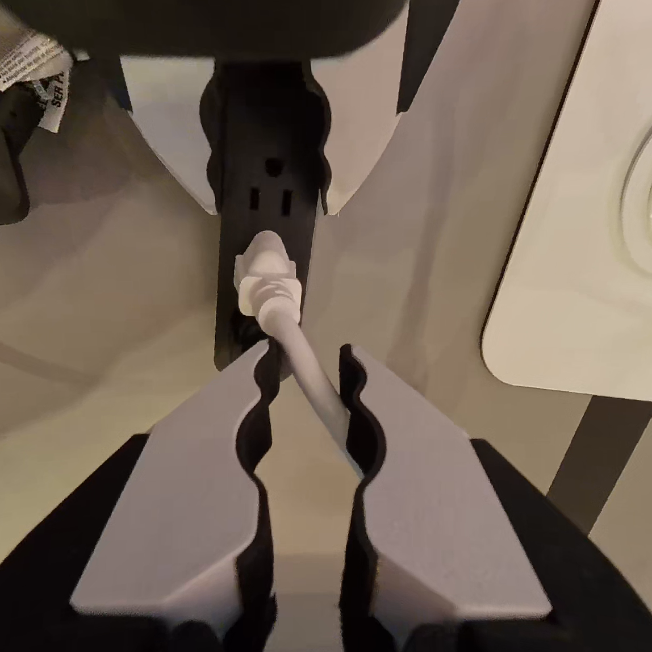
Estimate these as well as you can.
pixel (454, 350) depth (from camera) (m):
0.253
measured depth of pixel (25, 241) (m):
0.203
point-to-point distance pixel (451, 229)–pixel (25, 241) (m):
0.194
foreground pick, pixel (19, 189) vs pixel (542, 32):
pixel (19, 189)
further back: pixel (85, 345) or pixel (62, 577):
pixel (85, 345)
pixel (451, 229) distance from viewpoint (m):
0.233
direct distance pixel (542, 32)–pixel (85, 345) (m):
0.244
